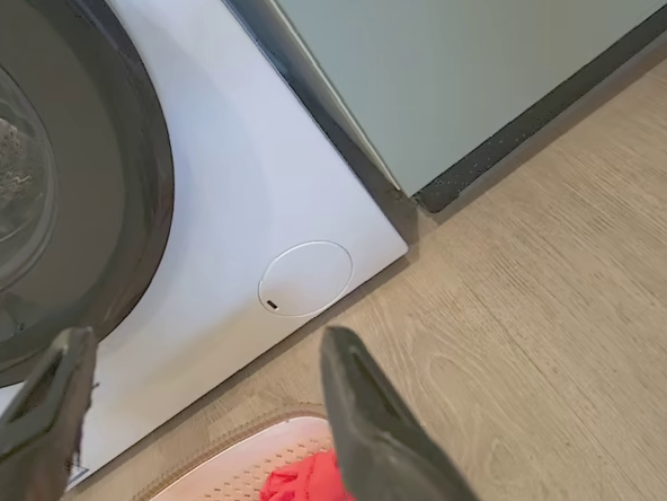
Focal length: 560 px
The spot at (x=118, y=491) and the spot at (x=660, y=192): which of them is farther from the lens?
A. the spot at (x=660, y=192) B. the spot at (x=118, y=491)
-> B
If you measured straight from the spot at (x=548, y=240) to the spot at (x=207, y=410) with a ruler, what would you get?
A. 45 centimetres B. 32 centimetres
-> A
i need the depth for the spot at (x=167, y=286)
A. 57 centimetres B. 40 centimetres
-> A
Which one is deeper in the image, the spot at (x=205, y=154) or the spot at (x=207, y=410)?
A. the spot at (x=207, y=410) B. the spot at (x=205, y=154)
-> A
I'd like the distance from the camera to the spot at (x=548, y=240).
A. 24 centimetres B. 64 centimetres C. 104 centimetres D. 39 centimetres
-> B
